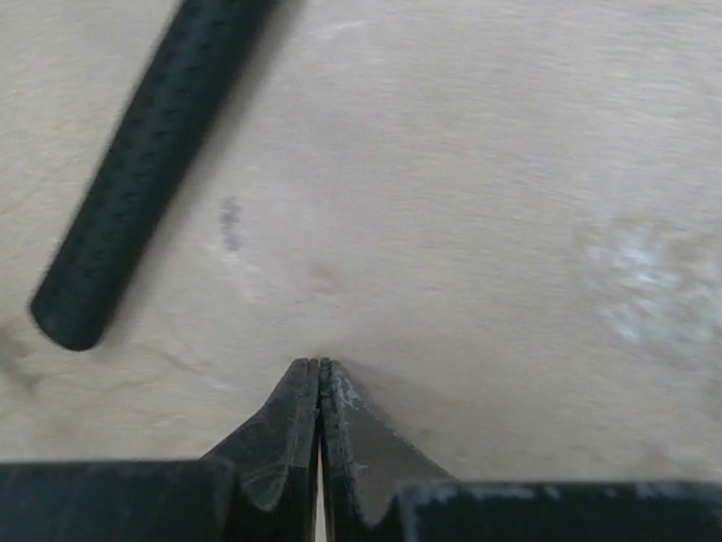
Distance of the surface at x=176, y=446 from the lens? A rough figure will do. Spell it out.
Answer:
sixteen centimetres
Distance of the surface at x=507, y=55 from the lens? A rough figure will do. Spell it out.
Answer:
thirteen centimetres
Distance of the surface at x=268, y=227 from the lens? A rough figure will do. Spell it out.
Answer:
fifteen centimetres
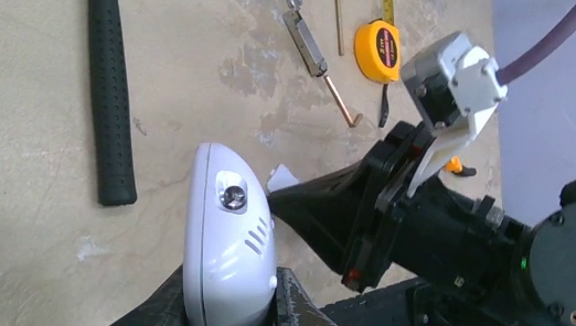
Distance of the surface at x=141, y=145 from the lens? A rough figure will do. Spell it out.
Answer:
twenty-nine centimetres
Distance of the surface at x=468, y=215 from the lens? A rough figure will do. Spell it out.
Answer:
twenty-seven centimetres
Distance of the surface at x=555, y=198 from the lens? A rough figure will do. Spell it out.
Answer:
seventy-eight centimetres
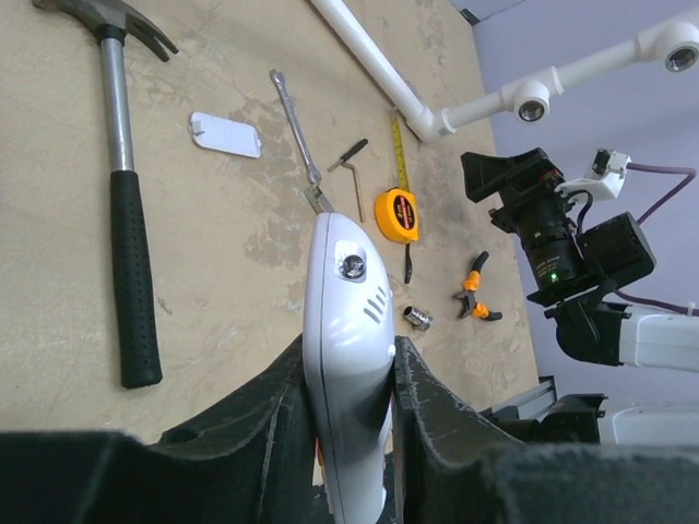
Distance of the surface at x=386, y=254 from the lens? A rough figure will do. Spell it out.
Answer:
fifty-one centimetres
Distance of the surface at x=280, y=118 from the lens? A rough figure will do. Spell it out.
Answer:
forty-two centimetres
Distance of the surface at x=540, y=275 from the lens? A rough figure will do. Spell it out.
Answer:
fifty-two centimetres
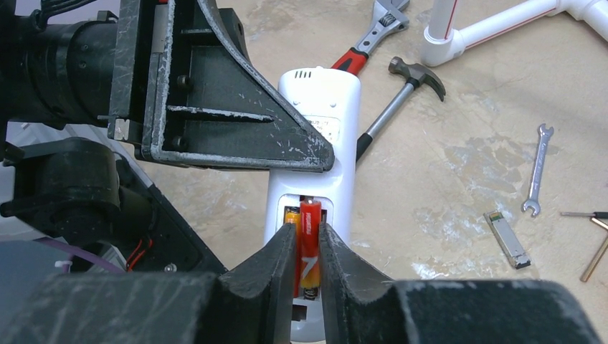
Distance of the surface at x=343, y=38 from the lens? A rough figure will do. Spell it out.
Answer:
forty-five centimetres
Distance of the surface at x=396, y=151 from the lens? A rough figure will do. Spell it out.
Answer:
thirty-six centimetres
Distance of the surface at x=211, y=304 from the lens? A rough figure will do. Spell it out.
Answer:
four centimetres
